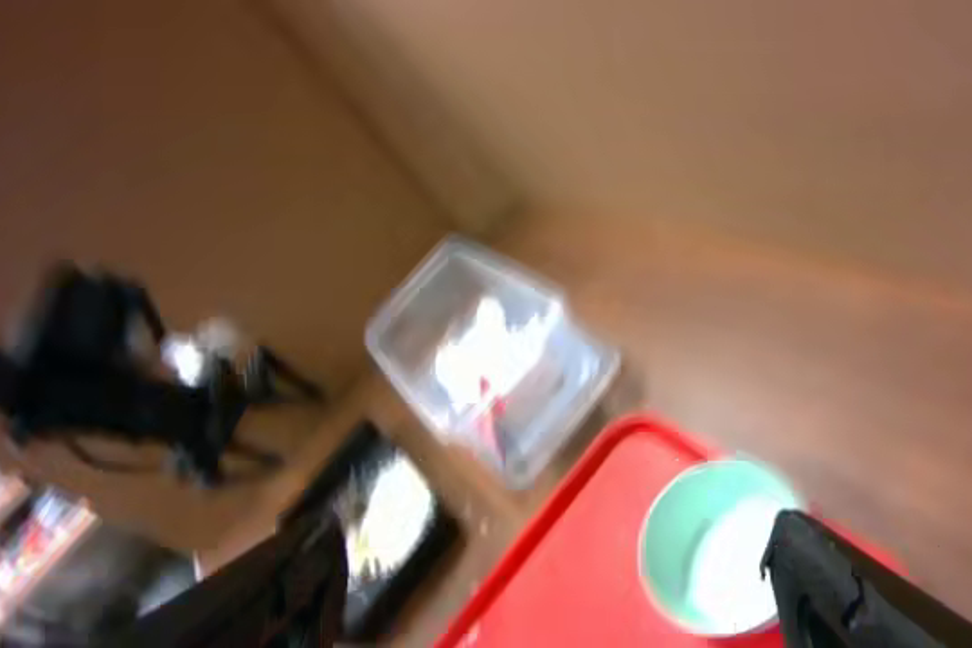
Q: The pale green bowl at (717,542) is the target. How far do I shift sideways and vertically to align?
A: That's 0.121 m right and 0.269 m down.
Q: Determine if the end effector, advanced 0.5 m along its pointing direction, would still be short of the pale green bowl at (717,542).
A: No.
